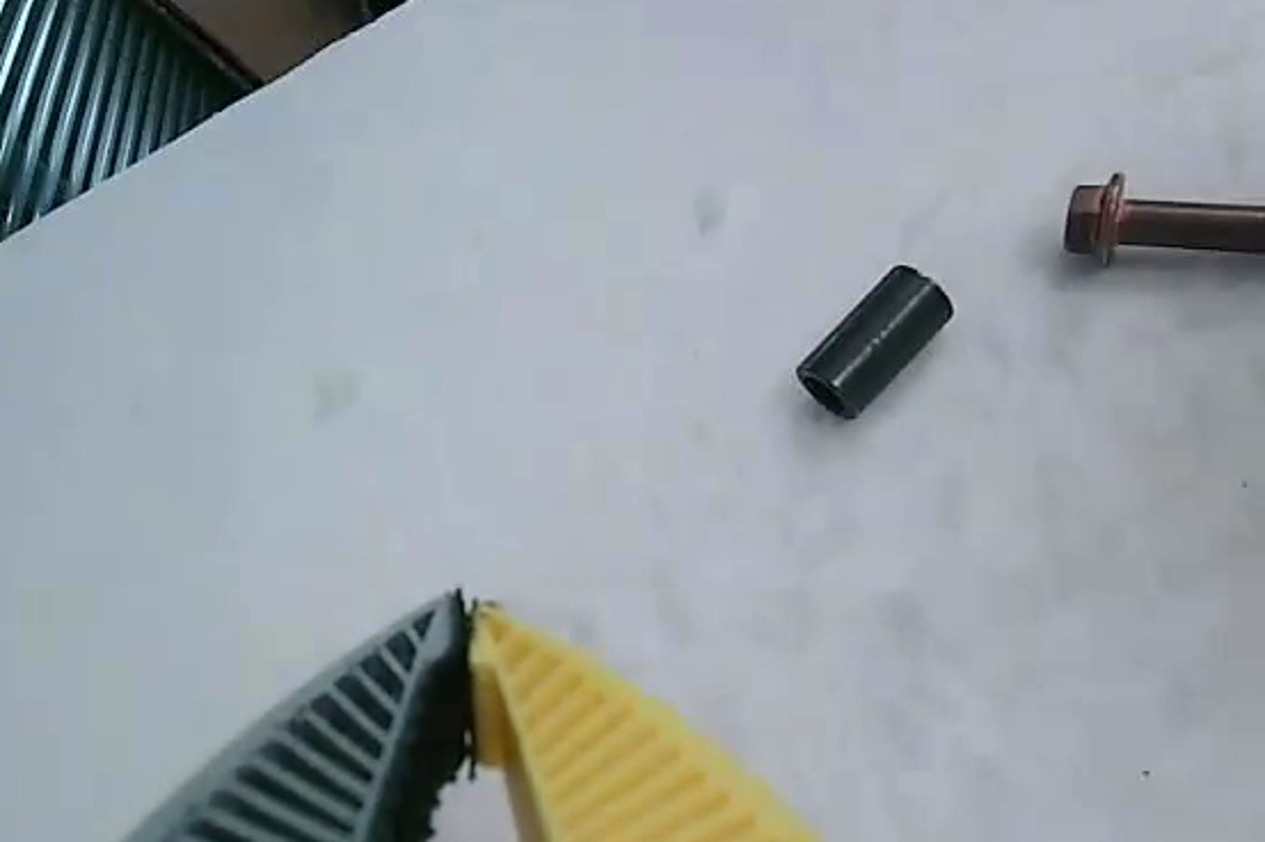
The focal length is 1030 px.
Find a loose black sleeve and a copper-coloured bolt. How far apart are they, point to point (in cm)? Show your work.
Loose black sleeve: at (877, 339), depth: about 25.0 cm
Copper-coloured bolt: at (1138, 225), depth: about 23.9 cm
Gap across the image: about 6.2 cm
Depth gap = 25.0 - 23.9 = 1.1 cm
Distance = sqrt(gap across the image^2 + depth gap^2) = sqrt(6.2^2 + 1.1^2) = 6.3 cm
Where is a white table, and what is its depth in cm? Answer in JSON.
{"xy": [257, 303], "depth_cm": 44.1}
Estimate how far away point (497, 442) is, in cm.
32.3
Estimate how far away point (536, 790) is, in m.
0.10
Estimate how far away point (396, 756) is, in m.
0.10
